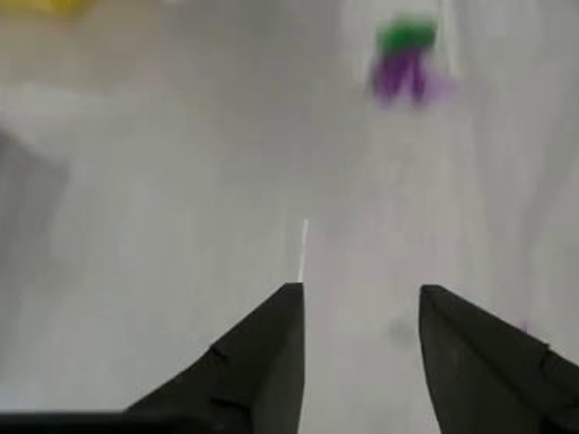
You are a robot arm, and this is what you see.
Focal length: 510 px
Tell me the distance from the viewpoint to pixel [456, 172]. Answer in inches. 8.9 in
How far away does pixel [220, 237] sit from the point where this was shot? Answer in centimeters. 22.7 cm
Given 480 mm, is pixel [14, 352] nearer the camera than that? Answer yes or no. yes
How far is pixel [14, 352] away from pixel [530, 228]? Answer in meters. 0.216 m
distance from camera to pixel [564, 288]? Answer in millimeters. 188 mm
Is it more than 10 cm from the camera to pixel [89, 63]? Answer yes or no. yes
